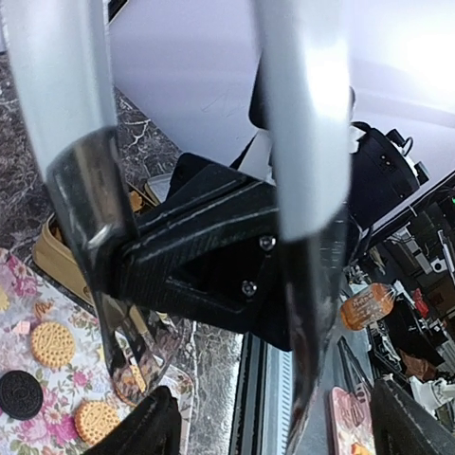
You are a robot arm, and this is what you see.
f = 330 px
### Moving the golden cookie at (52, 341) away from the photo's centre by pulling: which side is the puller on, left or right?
left

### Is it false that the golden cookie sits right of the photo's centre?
yes

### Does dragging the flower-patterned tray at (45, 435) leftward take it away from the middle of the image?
yes

